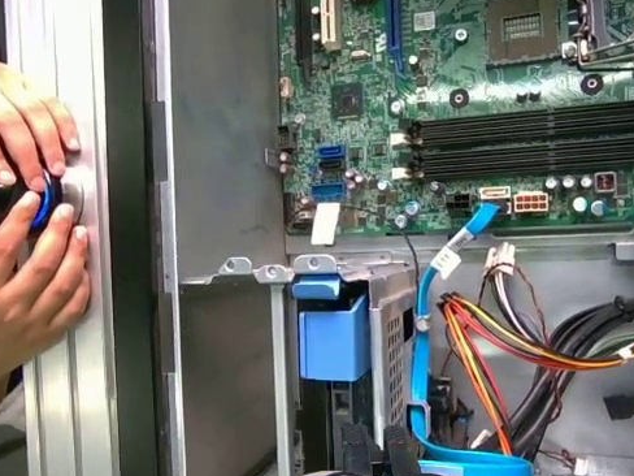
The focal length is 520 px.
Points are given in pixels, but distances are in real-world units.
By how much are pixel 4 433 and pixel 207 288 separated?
1.456 metres

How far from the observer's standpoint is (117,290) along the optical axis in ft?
0.694

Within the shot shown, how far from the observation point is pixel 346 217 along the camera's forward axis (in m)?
0.342

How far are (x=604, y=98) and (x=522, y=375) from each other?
173mm

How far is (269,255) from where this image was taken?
346 millimetres

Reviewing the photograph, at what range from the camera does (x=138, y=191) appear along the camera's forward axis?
0.684 feet

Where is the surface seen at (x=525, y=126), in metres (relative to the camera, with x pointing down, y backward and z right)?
(-0.066, -0.298, 0.123)

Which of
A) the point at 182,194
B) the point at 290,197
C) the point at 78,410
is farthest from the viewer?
the point at 78,410

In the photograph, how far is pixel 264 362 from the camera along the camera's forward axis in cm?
33.2

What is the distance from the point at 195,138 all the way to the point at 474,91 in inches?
6.71

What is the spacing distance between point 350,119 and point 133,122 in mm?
167

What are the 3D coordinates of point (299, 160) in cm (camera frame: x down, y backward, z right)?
(-5.3, -35.5, -1.2)

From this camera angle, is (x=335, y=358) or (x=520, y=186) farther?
(x=520, y=186)

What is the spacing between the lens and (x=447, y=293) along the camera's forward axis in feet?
0.979

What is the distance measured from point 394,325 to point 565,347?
0.100m

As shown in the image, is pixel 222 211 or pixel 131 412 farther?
pixel 222 211

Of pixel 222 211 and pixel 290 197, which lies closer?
pixel 222 211

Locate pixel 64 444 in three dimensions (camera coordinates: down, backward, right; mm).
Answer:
(180, -454, -220)

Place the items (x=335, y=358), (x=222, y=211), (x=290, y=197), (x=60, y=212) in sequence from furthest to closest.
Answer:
1. (x=60, y=212)
2. (x=290, y=197)
3. (x=222, y=211)
4. (x=335, y=358)

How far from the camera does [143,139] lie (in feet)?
0.682

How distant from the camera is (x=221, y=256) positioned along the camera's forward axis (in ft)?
0.962

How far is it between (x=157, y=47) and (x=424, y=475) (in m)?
0.186

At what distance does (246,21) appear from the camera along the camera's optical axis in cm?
32.8
